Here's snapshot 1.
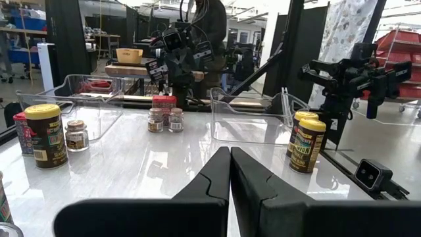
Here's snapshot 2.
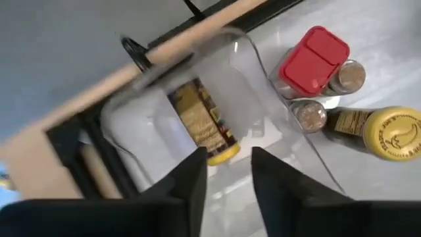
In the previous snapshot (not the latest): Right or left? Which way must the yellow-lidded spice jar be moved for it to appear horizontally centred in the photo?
Right
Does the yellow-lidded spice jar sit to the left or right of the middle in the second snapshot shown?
Right
